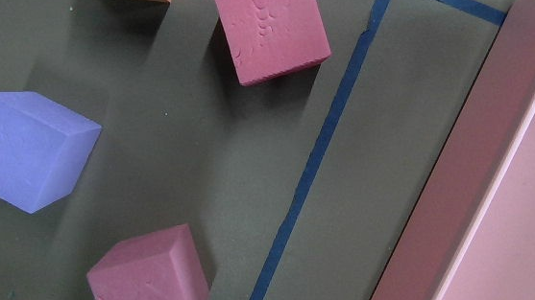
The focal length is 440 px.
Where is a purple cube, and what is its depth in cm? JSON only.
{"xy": [27, 147], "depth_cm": 28.5}
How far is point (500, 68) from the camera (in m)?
0.290
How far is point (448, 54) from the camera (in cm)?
32.7
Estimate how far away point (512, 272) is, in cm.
34.2
